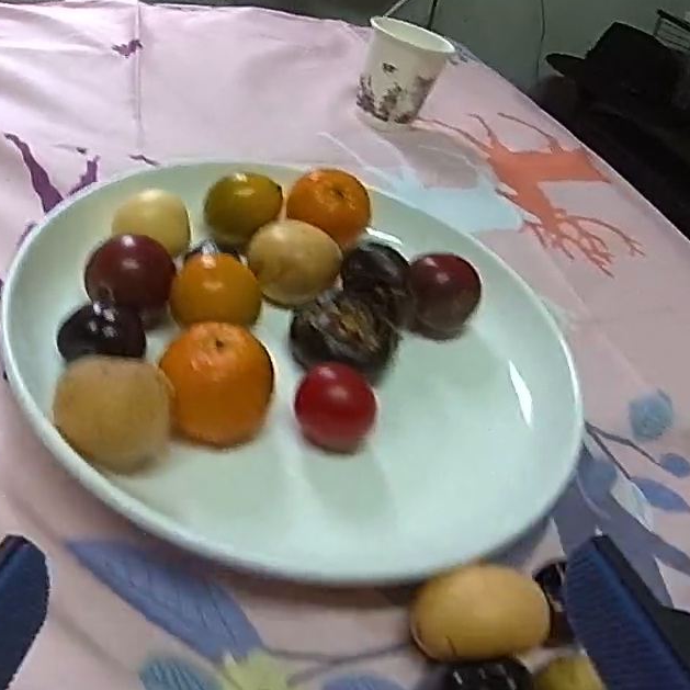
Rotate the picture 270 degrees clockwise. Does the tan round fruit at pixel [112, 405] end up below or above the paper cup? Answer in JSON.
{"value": "below"}
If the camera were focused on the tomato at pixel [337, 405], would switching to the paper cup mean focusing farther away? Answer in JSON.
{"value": "yes"}
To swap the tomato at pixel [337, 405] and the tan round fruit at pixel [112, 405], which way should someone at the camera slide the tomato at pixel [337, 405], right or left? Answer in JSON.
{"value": "left"}
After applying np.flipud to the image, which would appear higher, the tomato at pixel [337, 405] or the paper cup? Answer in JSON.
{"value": "the tomato"}
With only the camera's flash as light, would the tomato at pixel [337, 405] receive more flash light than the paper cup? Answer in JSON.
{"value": "yes"}
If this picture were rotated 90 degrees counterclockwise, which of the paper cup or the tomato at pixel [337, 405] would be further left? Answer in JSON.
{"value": "the paper cup"}
